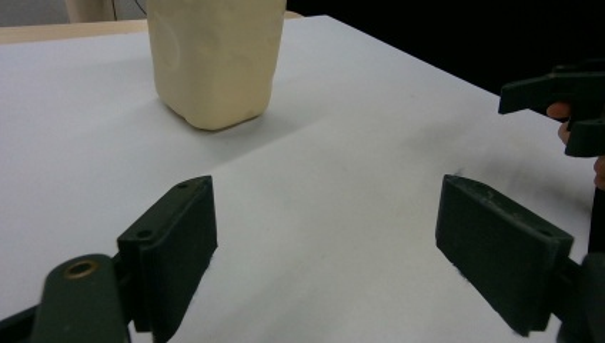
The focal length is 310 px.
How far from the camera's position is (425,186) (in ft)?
0.897

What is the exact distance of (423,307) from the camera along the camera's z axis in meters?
0.183

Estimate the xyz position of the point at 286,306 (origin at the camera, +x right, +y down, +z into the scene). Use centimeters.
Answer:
(-0.9, 7.2, 16.6)

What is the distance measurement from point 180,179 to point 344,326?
143mm

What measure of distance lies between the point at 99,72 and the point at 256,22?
183mm

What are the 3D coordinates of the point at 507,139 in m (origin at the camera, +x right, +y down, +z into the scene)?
(0.254, -0.040, 0.381)

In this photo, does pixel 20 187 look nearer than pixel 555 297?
No

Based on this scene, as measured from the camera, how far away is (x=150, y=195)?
0.662 feet

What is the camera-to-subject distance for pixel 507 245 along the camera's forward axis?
0.233 feet

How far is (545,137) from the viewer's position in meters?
0.408

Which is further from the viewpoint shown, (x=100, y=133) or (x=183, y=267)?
(x=100, y=133)

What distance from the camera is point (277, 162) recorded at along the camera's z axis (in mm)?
254

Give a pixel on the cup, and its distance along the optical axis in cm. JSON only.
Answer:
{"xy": [214, 60], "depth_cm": 21.4}

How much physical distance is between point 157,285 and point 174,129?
21.5 centimetres

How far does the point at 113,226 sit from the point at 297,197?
4.66 inches

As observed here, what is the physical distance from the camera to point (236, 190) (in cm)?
22.1

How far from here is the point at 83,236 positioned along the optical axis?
0.559 ft

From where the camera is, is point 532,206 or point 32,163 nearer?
point 32,163
